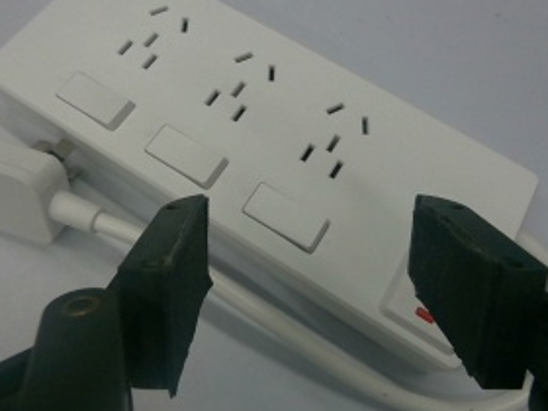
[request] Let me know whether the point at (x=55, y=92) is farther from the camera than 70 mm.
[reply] yes
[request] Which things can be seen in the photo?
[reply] A power strip, a cable, a plug and two gripper fingers can be seen on a pale surface.
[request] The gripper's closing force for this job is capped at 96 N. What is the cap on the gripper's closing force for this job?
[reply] The closing force is capped at 96 N.
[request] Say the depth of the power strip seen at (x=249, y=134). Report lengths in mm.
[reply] 164 mm
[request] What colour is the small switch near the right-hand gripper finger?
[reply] The small switch is red.
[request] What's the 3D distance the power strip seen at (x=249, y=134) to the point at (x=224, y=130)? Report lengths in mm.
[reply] 10 mm
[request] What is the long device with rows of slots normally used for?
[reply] It is used to supply mains electricity to several plugged-in devices at once.
